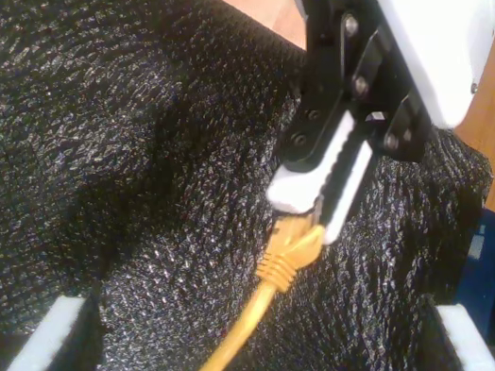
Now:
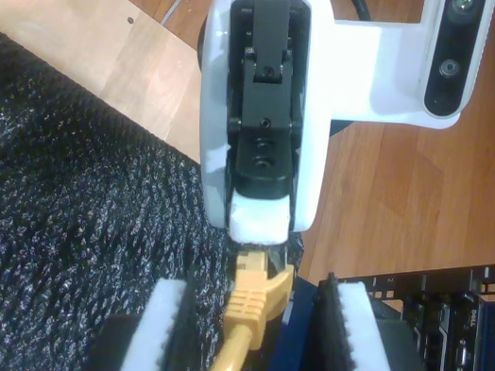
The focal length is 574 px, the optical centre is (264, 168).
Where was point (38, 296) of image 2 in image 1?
[216, 211]
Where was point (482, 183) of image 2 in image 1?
out of view
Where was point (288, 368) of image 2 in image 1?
[481, 306]
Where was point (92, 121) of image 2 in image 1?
[257, 47]
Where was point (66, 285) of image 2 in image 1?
[241, 202]
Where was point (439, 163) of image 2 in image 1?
out of view
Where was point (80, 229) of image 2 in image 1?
[252, 151]
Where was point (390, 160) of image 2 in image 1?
out of view
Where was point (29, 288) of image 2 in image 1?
[208, 203]
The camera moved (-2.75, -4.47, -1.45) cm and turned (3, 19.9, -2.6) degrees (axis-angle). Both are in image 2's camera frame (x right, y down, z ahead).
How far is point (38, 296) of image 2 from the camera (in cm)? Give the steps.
Same point in image 1: (216, 211)
Lens distortion: small
Corrected for the turn = (216, 211) rotated by (-3, -19.9, 2.6) degrees = (-4, 240)
Disparity in y = 240 - 296 = -56 px
Pixels from centre = 240 - 168 = 72 px
Depth = (focal length × move down - pixels from centre × move ahead) / disparity = (574 × (-4.47) - 72 × (-1.45)) / (-56) = (-2565.78 - (-104.4)) / (-56) = -2461.38 / (-56) = 44.0 cm
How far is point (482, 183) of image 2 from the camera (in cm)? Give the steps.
Same point in image 1: out of view, so can't triangulate
Estimated depth ≈ 283.1 cm
